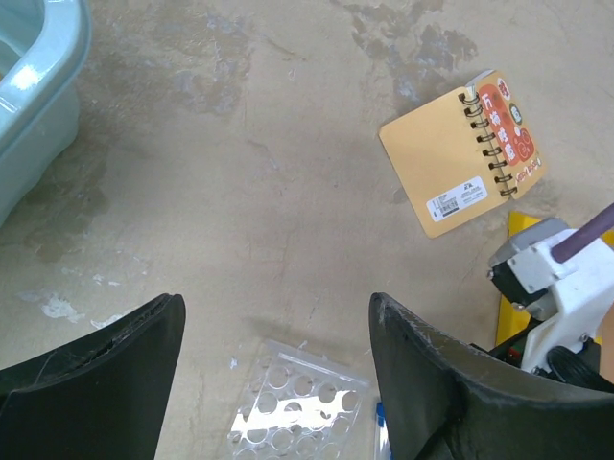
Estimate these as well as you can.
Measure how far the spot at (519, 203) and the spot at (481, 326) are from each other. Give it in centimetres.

12.2 centimetres

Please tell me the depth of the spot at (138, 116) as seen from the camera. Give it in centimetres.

28.4 centimetres

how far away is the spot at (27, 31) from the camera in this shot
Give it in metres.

0.191 metres

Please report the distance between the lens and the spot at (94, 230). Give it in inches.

10.7 inches

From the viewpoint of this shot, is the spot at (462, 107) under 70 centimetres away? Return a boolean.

true

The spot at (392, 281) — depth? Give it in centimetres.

34.4 centimetres

